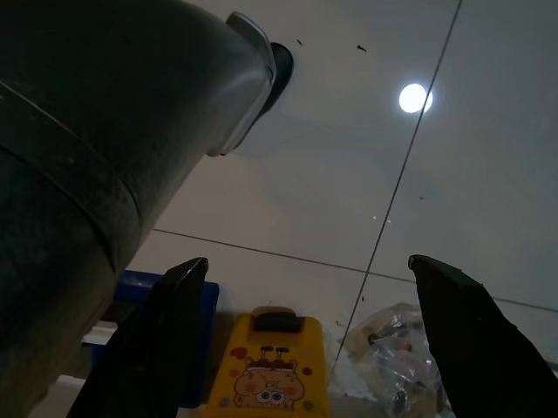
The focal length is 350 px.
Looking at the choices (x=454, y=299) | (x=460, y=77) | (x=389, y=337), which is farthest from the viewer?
(x=389, y=337)

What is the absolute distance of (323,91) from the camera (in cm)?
59.2

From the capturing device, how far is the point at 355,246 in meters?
0.68

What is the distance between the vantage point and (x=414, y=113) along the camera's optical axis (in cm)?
59.8

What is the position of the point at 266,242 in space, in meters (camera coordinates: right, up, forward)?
(-0.023, -0.072, 0.693)

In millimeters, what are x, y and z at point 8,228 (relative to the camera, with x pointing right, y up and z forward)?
(-88, -7, 113)

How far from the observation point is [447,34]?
1.812ft

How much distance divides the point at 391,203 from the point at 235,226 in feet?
0.98

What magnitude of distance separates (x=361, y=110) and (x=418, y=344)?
0.46m

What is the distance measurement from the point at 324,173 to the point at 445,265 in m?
0.55

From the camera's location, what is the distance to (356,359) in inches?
29.27

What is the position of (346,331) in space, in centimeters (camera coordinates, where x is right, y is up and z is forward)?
(14.7, -26.9, 74.9)

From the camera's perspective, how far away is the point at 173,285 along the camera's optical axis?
0.09 metres

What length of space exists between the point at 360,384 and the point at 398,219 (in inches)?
15.82

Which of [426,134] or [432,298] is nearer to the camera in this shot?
[432,298]

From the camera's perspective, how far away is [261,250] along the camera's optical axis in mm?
700

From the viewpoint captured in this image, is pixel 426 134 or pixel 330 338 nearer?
pixel 426 134

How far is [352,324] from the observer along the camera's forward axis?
29.17 inches

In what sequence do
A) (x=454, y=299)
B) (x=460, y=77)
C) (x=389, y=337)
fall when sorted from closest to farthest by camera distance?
(x=454, y=299)
(x=460, y=77)
(x=389, y=337)

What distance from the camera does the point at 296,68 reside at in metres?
0.58

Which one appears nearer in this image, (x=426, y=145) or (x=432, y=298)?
(x=432, y=298)

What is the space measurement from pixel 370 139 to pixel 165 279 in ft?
1.89

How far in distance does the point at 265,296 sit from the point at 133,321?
0.68m
